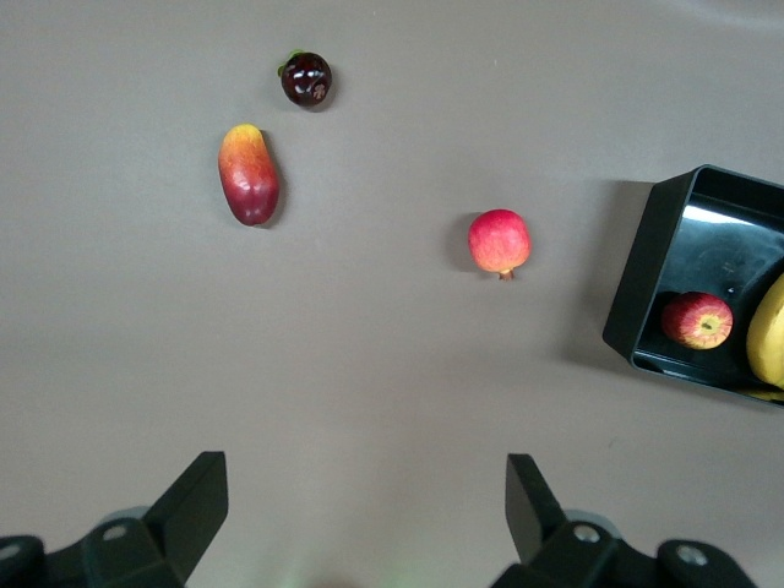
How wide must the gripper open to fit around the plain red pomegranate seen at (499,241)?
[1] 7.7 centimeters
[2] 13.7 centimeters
[1]

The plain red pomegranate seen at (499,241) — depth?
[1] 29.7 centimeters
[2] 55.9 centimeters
[2]

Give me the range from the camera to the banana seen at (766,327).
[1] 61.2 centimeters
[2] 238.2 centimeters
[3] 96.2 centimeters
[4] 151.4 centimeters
[1]

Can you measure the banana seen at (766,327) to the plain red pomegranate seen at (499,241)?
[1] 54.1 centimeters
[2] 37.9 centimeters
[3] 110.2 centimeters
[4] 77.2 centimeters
[2]

